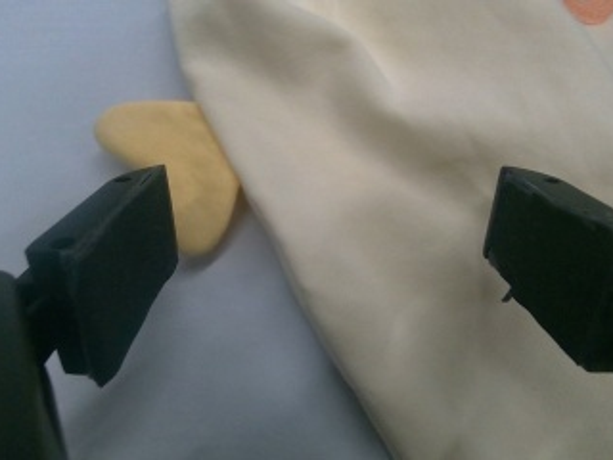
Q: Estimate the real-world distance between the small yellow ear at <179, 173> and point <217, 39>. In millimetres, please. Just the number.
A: 42
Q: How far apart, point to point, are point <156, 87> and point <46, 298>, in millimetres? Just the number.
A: 86
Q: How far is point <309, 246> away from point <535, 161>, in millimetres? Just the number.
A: 76
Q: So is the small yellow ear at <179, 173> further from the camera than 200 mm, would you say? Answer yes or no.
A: no
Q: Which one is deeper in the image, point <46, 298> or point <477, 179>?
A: point <477, 179>
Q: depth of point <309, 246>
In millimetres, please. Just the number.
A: 104
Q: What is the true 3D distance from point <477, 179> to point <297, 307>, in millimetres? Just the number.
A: 64
